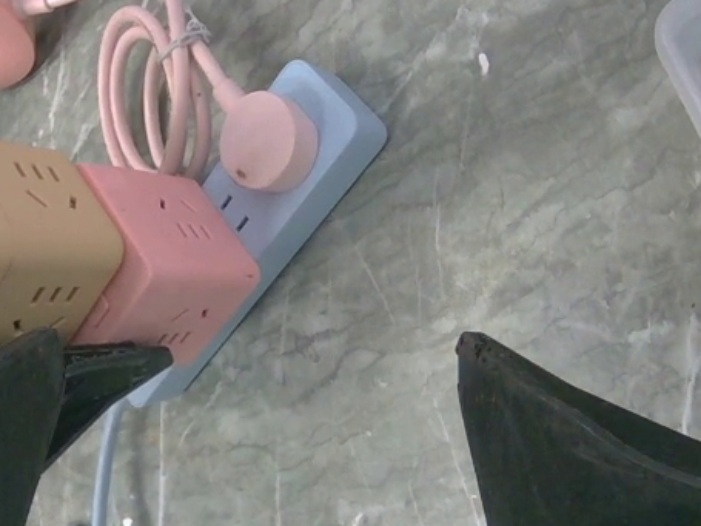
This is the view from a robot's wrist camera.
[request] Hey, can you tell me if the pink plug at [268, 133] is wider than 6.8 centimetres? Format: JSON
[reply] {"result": false}
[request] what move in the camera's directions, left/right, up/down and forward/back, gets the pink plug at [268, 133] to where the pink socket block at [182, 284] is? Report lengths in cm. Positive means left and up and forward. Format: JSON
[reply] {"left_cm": 2.9, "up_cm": -5.4, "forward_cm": -1.5}
